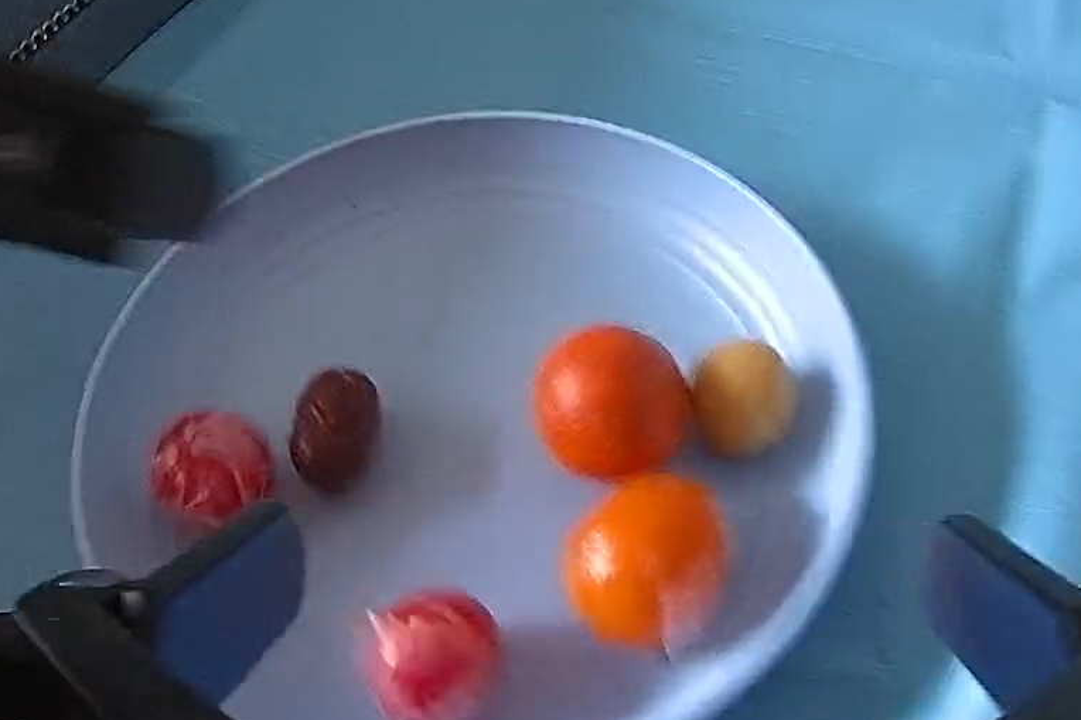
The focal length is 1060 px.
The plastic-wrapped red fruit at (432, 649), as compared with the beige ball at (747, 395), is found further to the left in the image.
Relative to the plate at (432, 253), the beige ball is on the right in the image.
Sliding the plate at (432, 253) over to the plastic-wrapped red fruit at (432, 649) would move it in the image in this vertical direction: down.
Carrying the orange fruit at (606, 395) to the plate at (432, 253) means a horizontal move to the left in the frame.
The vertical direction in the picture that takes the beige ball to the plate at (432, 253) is up.
